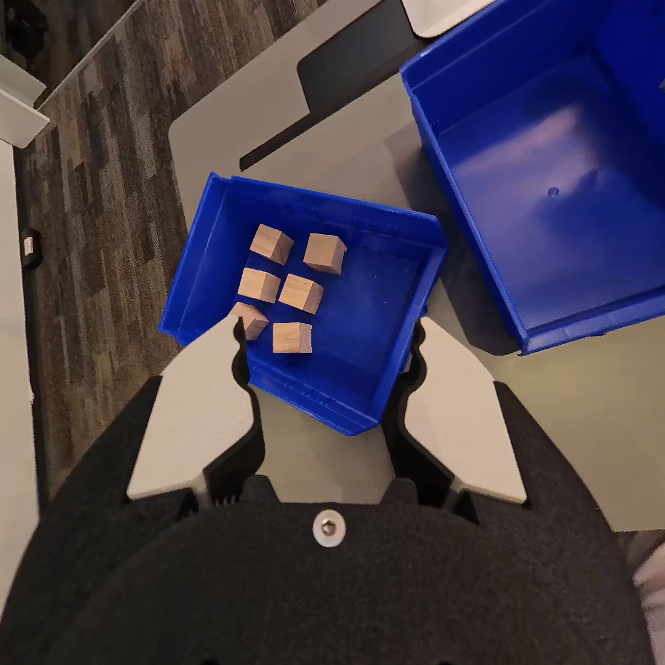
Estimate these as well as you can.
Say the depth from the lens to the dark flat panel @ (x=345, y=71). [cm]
~40.3 centimeters.

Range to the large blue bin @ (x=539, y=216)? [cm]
~30.3 centimeters.

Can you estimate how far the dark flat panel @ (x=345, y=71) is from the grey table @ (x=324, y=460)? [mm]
~549 millimeters.

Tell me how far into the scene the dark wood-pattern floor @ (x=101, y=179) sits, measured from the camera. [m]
~1.864 meters.

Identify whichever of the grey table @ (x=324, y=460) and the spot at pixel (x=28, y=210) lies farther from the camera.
The spot at pixel (x=28, y=210).

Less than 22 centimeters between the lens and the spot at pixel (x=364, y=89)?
No.

